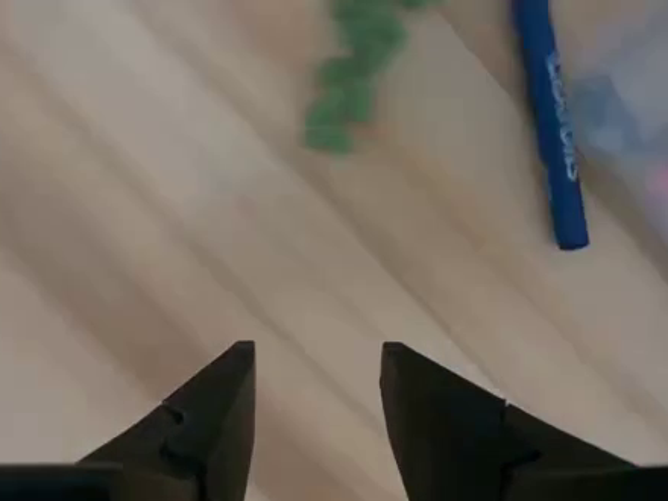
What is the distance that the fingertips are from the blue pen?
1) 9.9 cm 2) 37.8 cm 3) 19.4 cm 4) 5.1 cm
1
